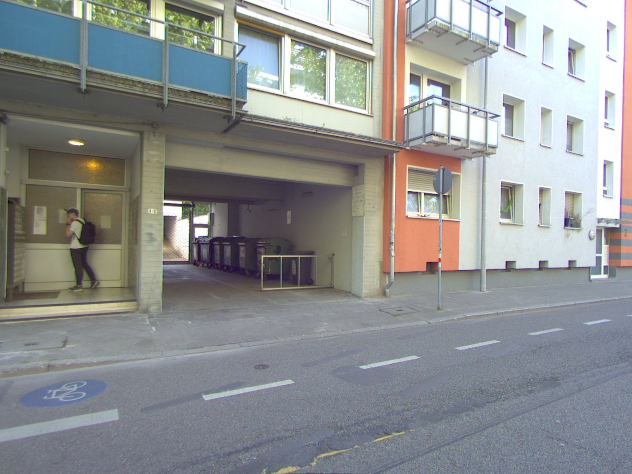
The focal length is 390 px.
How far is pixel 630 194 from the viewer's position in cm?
1715

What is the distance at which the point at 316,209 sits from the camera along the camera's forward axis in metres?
12.4

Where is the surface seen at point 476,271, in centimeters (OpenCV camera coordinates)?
(509, 106, 1228)

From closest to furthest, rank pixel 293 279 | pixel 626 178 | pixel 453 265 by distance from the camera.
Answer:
pixel 453 265
pixel 293 279
pixel 626 178

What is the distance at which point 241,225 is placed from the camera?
18573 millimetres

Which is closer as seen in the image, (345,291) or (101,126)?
(101,126)

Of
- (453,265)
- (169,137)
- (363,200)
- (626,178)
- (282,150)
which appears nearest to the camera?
(169,137)

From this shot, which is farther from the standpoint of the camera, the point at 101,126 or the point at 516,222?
the point at 516,222

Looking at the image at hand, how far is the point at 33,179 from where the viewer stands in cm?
863

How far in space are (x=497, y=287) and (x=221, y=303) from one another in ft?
28.2

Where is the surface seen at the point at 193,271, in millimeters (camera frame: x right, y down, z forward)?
(-4653, 1274, 14800)

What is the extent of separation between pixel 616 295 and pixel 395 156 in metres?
8.20

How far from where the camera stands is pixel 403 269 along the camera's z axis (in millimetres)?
10761

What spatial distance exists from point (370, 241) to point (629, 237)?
14327 mm

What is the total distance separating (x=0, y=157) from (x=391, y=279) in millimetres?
8791

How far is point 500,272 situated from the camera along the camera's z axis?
12904 millimetres

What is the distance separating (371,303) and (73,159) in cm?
758

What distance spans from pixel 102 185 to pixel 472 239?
1029 centimetres

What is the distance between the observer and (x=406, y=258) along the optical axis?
34.7 ft

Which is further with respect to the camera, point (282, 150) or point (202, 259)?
point (202, 259)

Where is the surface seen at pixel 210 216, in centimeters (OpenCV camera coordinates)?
(-578, -109, 2130)

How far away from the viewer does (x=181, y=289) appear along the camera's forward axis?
1001cm

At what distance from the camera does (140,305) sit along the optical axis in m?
7.46
